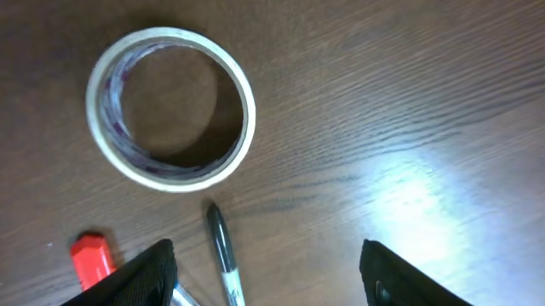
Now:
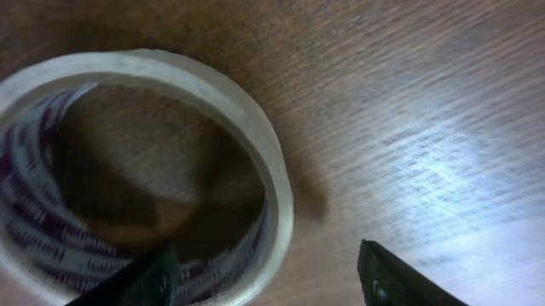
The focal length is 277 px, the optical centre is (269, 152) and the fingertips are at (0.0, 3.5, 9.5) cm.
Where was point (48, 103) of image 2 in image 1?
[134, 53]
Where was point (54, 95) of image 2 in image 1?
[142, 47]
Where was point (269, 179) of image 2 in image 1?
[242, 92]
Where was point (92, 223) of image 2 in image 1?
[135, 135]
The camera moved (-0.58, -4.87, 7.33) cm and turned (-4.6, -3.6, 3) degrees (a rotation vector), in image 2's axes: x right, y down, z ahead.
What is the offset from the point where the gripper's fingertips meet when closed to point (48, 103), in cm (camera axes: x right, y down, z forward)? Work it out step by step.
In image 1: (134, 53)
Lens distortion: small
Without the rotation = (134, 53) rotated by (4.6, 3.6, -3) degrees = (146, 37)
Disparity in x = 146 - 48 = 98 px
Pixels from centre = 146 - 269 = -123 px
Depth = (focal length * move right - pixels from centre * move ahead) / disparity = (277 * (-0.58) - (-123) * 7.33) / 98 = (-160.66 - (-901.59)) / 98 = 740.93 / 98 = 7.6 cm
Right of the camera = (x - centre x) * depth / focal length = (48 - 269) * 7.6 / 277 = -6.1 cm
Down from the camera = (y - centre y) * depth / focal length = (103 - 152) * 7.6 / 277 = -1.3 cm
Offset = (right, down, depth) - fingertips = (-6.1, -1.3, 7.6) - (0.0, 3.5, 9.5) = (-6.1, -4.8, -1.9) cm
Between the fingers? no
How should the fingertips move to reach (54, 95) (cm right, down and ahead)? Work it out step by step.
In image 1: (142, 47)
Lens distortion: small
Without the rotation = (142, 47) rotated by (4.6, 3.6, -3) degrees = (153, 31)
Disparity in x = 153 - 54 = 99 px
Pixels from centre = 153 - 269 = -116 px
Depth = (focal length * move right - pixels from centre * move ahead) / disparity = (277 * (-0.58) - (-116) * 7.33) / 99 = (-160.66 - (-850.28)) / 99 = 689.62 / 99 = 7.0 cm
Right of the camera = (x - centre x) * depth / focal length = (54 - 269) * 7.0 / 277 = -5.4 cm
Down from the camera = (y - centre y) * depth / focal length = (95 - 152) * 7.0 / 277 = -1.4 cm
Offset = (right, down, depth) - fingertips = (-5.4, -1.4, 7.0) - (0.0, 3.5, 9.5) = (-5.4, -4.9, -2.5) cm
Between the fingers? no
